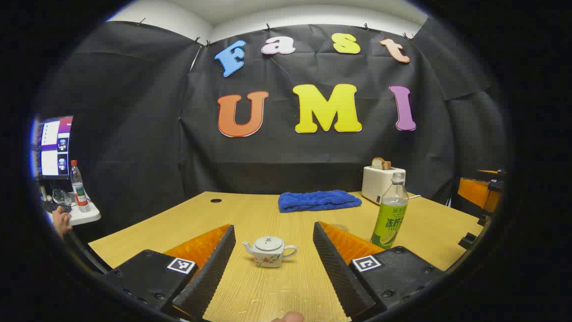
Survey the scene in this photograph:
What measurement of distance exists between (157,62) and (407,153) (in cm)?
155.3

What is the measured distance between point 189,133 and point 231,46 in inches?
31.08

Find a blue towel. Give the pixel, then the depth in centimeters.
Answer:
(319, 200), 55.3 centimeters

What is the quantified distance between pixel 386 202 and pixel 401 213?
0.04 m

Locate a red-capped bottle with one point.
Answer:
(78, 186)

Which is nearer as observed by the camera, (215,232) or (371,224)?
(215,232)

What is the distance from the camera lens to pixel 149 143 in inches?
23.74

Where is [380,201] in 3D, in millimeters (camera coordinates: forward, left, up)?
(502, -355, -170)

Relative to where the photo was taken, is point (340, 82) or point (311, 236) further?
point (340, 82)

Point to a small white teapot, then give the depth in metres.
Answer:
[270,251], 0.226 metres

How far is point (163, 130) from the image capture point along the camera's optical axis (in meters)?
0.68

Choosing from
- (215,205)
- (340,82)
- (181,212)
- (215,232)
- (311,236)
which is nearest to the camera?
(215,232)

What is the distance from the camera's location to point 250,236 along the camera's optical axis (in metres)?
0.36

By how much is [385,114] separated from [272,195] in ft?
2.38

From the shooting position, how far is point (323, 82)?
0.73 m

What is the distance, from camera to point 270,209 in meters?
0.56

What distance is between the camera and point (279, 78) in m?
0.77

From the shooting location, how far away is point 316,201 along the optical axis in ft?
1.80

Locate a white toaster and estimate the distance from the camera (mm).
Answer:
[382, 181], 508 mm

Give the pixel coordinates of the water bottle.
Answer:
(390, 211)

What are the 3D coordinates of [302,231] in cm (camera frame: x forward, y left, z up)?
(39.1, -4.8, -21.4)

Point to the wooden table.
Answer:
(263,296)

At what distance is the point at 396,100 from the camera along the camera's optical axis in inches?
24.17
